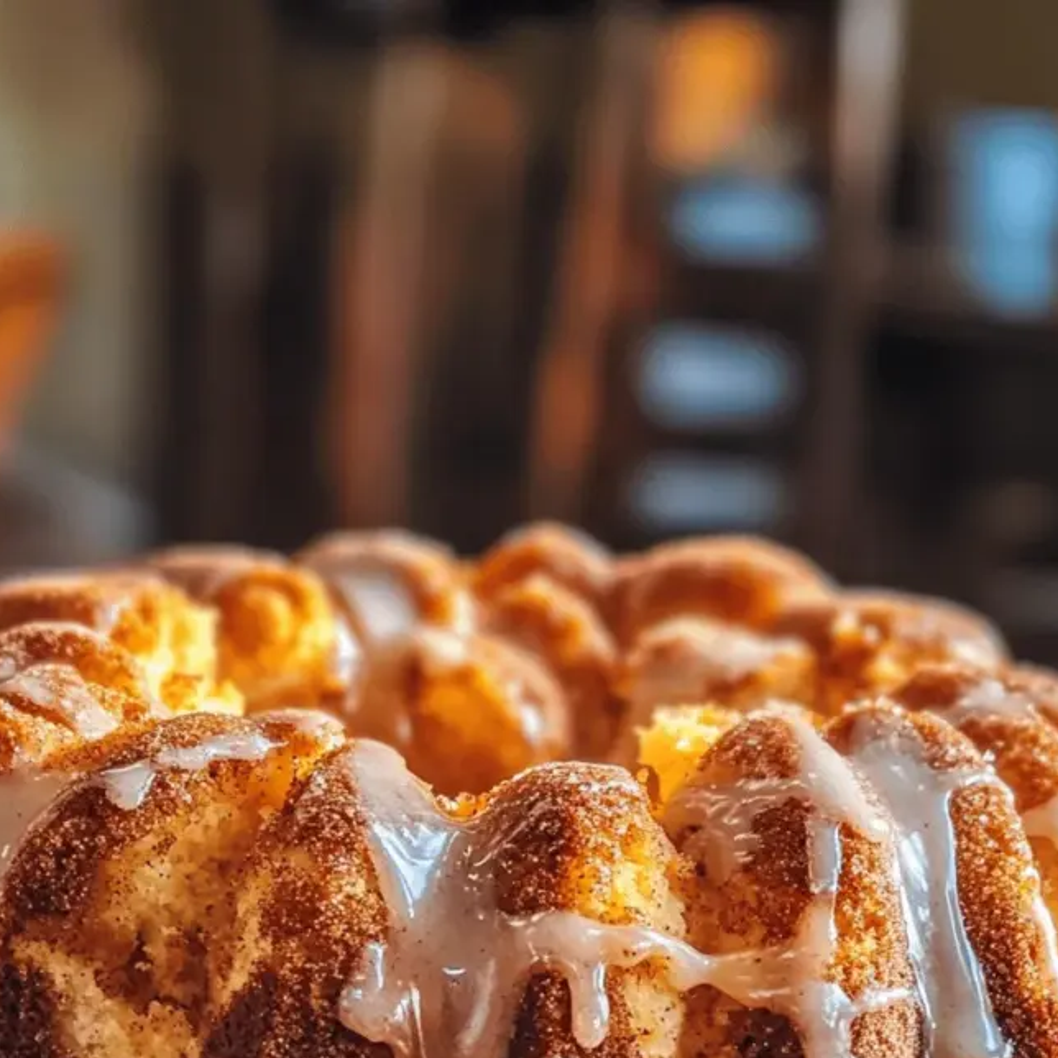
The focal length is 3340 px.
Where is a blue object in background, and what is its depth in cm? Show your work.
Location: (1012, 206)
Edge pixels: (1004, 110), (1021, 312)
Span in pixels = √((1021 - 1004)² + (312 - 110)²) = 203 px
Real span ≈ 13.7 cm
Distance from the camera = focal length · real span / span in pixels = 3340 · 13.7 / 203 = 225.4 cm
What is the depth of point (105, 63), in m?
2.678
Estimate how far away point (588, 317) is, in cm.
227.2
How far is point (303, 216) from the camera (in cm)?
277.9
